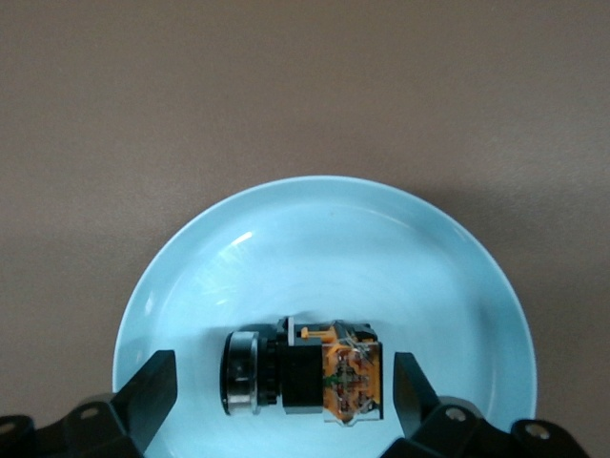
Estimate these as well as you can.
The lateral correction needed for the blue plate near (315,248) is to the right.
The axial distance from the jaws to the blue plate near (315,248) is 1.1 cm.
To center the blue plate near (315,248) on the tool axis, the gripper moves 1.3 cm right and 5.4 cm up.
